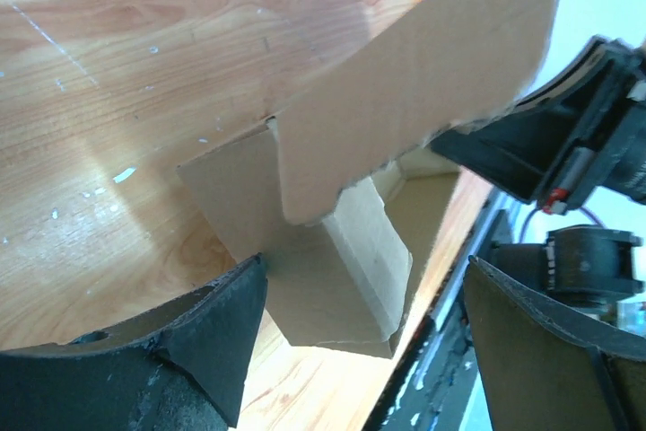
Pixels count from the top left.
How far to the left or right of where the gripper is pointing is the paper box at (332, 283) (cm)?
1.2 cm left.
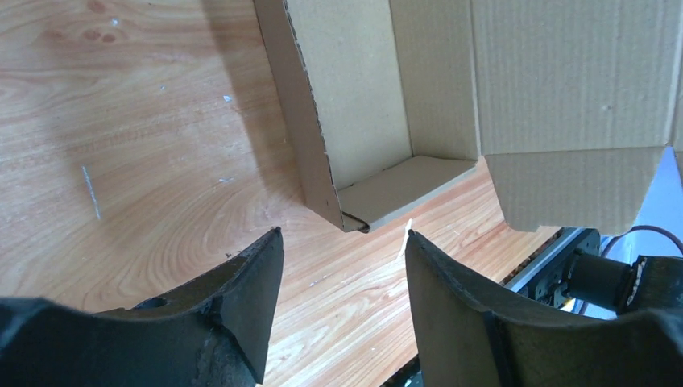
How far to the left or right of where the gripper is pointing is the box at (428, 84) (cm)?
5.2 cm right.
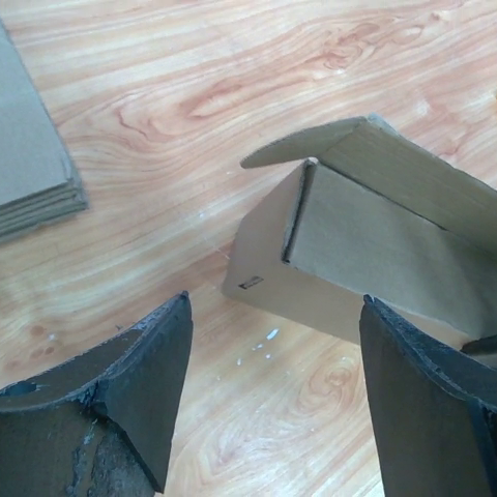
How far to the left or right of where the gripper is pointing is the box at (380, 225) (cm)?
4.6 cm right.
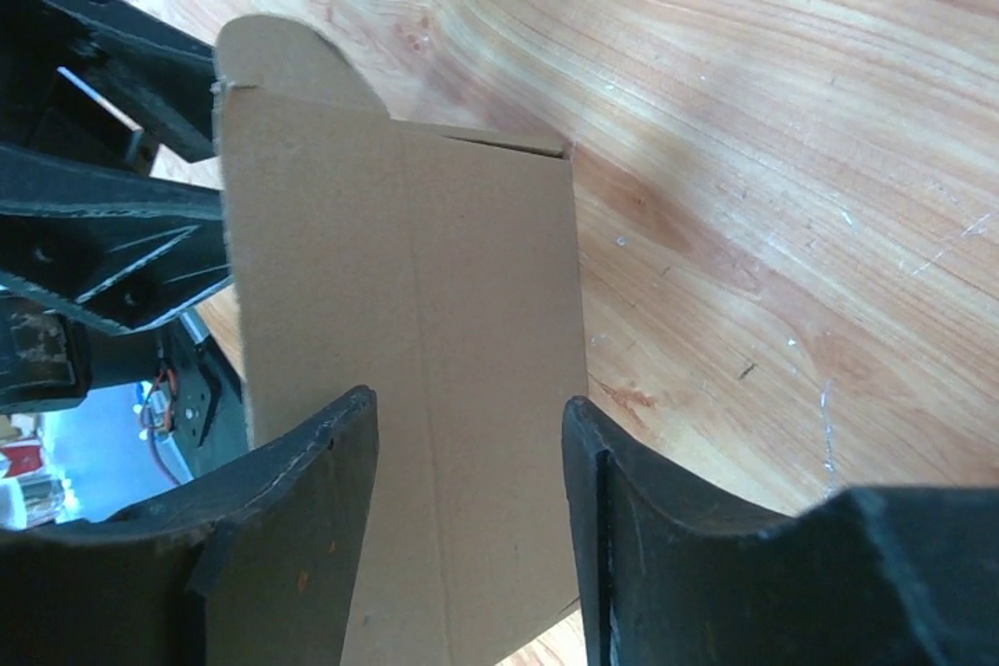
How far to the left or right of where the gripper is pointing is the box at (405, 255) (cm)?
1.9 cm left.
